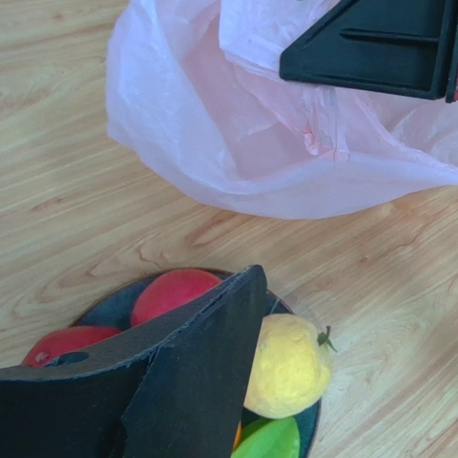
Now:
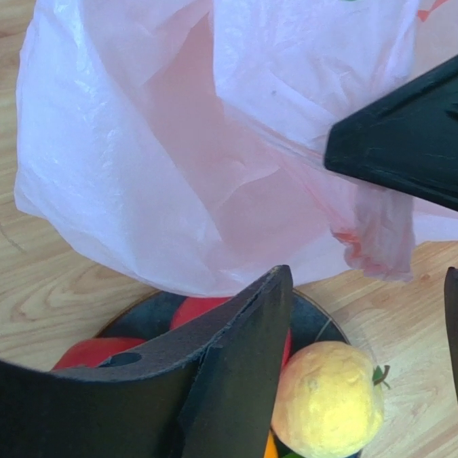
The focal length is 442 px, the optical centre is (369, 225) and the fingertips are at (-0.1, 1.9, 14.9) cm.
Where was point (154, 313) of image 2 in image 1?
[116, 310]
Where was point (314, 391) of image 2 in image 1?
[264, 351]
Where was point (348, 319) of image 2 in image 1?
[297, 302]
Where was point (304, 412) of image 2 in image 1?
[257, 370]
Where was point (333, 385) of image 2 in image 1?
[280, 344]
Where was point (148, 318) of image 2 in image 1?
[111, 314]
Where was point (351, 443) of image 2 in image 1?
[303, 393]
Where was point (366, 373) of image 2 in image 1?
[310, 333]
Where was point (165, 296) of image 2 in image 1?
[126, 293]
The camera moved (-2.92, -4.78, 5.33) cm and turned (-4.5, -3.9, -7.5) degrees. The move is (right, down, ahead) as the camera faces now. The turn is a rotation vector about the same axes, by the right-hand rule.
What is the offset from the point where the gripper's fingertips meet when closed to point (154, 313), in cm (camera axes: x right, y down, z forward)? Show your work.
Same point in image 1: (116, 310)
Lens distortion: small
Without the rotation = (116, 310) rotated by (4.5, 3.9, 7.5) degrees = (150, 242)
Parallax in y = 242 − 313 = -71 px
Pixels from centre = 242 − 225 = 17 px
Depth = (focal length × move down − pixels from centre × move ahead) ÷ parallax = (442 × (-4.78) − 17 × 5.33) ÷ (-71) = (-2112.76 − 90.61) ÷ (-71) = -2203.37 ÷ (-71) = 31.0 cm
Right of the camera = (x − centre x) × depth ÷ focal length = (154 − 369) × 31.0 ÷ 442 = -15.1 cm
Down from the camera = (y − centre y) × depth ÷ focal length = (313 − 225) × 31.0 ÷ 442 = 6.2 cm
From the fingertips = (right, down, depth) − fingertips = (-15.1, 6.2, 31.0) − (-0.1, 1.9, 14.9) = (-15.0, 4.3, 16.1) cm
Between the fingers? no
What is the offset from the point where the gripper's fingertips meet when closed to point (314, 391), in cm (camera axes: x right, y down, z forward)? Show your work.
Same point in image 1: (264, 351)
Lens distortion: small
Without the rotation = (264, 351) rotated by (4.5, 3.9, 7.5) degrees = (284, 300)
Parallax in y = 300 − 391 = -91 px
Pixels from centre = 300 − 225 = 75 px
Depth = (focal length × move down − pixels from centre × move ahead) ÷ parallax = (442 × (-4.78) − 75 × 5.33) ÷ (-91) = (-2112.76 − 399.75) ÷ (-91) = -2512.51 ÷ (-91) = 27.6 cm
Right of the camera = (x − centre x) × depth ÷ focal length = (314 − 369) × 27.6 ÷ 442 = -3.4 cm
Down from the camera = (y − centre y) × depth ÷ focal length = (391 − 225) × 27.6 ÷ 442 = 10.4 cm
From the fingertips = (right, down, depth) − fingertips = (-3.4, 10.4, 27.6) − (-0.1, 1.9, 14.9) = (-3.3, 8.5, 12.7) cm
Between the fingers? no
